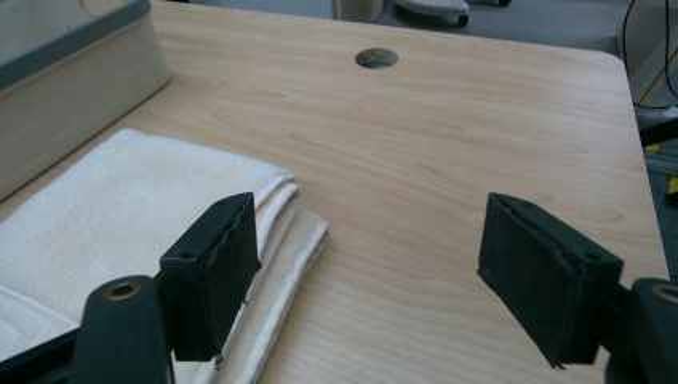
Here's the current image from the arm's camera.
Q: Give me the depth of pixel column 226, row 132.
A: About 320 mm
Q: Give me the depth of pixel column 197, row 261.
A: About 65 mm
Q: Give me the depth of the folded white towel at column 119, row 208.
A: About 197 mm
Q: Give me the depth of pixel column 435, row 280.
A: About 209 mm
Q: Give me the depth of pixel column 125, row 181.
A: About 208 mm
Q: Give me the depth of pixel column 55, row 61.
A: About 273 mm
